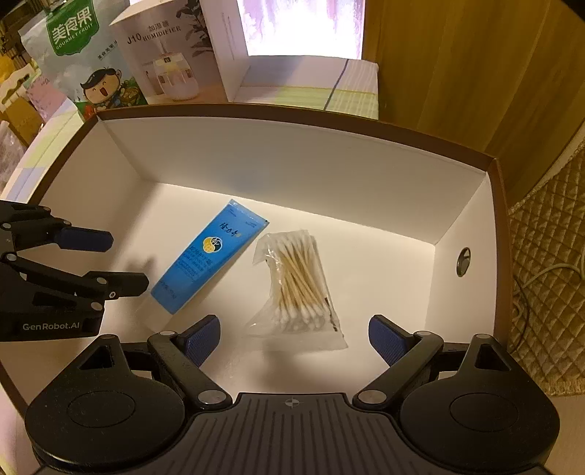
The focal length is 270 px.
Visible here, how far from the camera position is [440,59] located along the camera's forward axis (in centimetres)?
31.9

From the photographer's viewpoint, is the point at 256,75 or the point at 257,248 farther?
the point at 256,75

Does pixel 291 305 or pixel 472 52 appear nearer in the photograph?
pixel 291 305

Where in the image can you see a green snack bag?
[84, 62]

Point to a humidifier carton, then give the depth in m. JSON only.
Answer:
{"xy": [172, 59], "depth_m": 0.256}

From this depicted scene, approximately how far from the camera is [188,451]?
3.9 cm

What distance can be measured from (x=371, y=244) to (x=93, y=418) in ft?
0.742

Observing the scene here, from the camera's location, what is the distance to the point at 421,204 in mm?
185

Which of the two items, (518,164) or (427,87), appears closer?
(427,87)

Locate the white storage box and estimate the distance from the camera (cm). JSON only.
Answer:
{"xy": [293, 161], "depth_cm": 19.1}

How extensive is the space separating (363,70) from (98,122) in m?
0.380

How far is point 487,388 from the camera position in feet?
0.166

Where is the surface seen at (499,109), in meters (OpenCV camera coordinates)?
(0.397, -0.275, 0.356)

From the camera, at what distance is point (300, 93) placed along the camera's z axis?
33.4cm

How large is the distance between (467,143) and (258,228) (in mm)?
506

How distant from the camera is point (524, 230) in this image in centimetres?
42.7

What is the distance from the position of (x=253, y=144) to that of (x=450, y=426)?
0.195 m

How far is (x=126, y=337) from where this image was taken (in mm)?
214

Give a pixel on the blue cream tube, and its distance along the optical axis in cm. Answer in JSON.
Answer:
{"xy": [210, 256], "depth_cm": 22.6}

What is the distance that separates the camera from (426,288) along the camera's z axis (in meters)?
0.210

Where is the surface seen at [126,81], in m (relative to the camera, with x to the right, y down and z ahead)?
(-0.248, -0.258, 0.295)
